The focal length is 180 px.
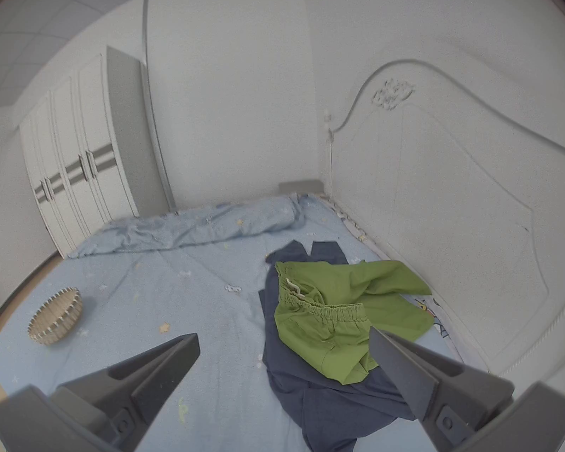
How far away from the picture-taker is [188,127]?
1.521 metres

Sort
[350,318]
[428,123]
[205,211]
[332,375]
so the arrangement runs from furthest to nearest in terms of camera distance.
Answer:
[205,211], [428,123], [350,318], [332,375]

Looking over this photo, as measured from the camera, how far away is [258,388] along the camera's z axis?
0.880 ft

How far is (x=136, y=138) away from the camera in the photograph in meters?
1.265

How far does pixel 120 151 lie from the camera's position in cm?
108.3

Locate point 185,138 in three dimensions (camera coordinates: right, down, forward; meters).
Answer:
(-0.920, -0.854, 1.559)

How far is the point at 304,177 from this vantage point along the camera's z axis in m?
1.816

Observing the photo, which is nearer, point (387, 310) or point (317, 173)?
point (387, 310)

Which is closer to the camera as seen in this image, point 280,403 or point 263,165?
point 280,403

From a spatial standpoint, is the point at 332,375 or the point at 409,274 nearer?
the point at 332,375

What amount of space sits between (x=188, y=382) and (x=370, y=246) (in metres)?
0.716

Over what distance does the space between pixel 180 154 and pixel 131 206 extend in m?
0.694

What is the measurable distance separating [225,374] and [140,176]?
5.631 feet

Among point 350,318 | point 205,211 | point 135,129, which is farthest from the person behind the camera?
point 135,129

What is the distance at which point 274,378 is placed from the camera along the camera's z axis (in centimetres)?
27.5

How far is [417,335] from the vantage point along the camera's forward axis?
311 millimetres

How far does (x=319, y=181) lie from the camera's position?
175.6 cm

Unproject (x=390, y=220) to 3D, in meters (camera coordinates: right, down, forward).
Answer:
(0.386, -0.025, 0.605)

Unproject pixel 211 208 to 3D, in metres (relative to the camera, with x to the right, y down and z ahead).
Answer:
(-0.422, -0.111, 1.054)

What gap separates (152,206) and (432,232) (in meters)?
1.949

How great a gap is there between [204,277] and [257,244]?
260 mm

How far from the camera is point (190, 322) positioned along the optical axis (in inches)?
16.50

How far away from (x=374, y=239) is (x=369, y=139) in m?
0.404
